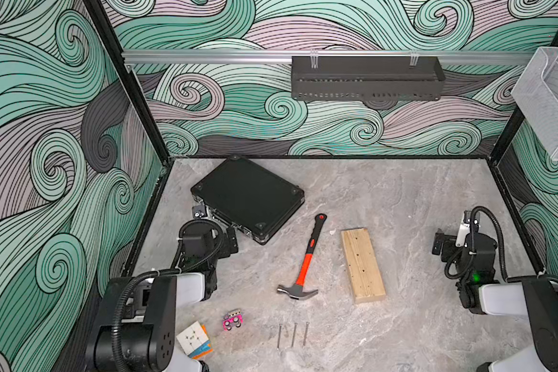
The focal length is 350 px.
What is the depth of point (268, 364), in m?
0.807
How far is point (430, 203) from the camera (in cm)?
110.9
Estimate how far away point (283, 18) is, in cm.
91.4
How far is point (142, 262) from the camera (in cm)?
97.4
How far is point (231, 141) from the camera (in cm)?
123.4
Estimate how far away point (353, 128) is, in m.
1.193
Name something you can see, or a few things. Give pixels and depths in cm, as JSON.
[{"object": "black hard case", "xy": [239, 191], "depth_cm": 105.9}]
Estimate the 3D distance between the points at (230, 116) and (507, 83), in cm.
87.3
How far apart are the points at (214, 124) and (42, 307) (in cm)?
67.6
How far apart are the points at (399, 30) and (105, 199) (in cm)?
91.2
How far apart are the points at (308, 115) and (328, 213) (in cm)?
33.2
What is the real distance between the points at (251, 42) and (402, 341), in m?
0.868
